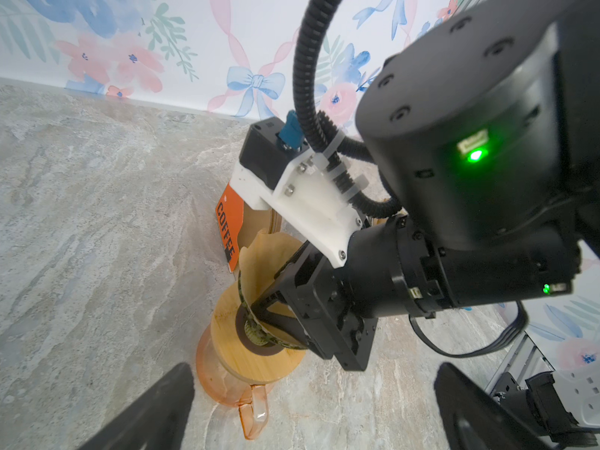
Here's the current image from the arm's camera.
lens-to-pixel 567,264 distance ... 0.099 m.
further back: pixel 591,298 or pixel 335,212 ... Pixel 591,298.
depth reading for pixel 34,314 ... 0.270 m.
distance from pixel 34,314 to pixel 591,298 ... 0.983 m.
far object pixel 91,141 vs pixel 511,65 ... Pixel 91,141.
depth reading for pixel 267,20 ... 0.530 m.
